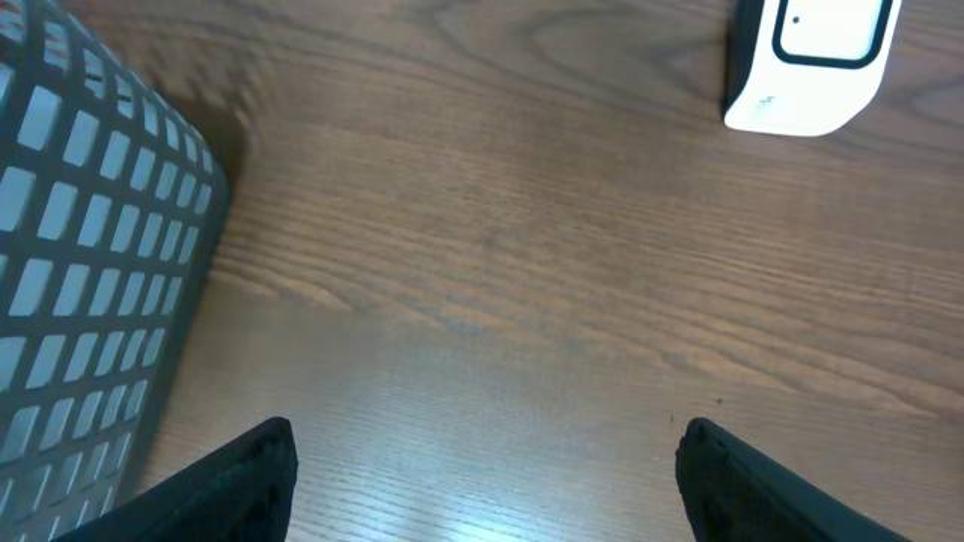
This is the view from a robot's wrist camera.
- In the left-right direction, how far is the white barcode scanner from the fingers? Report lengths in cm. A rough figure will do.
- 22 centimeters to the right
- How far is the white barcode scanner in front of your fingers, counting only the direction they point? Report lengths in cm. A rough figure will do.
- Approx. 29 centimeters
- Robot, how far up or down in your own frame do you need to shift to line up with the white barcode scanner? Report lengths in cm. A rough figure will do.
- 7 centimeters up
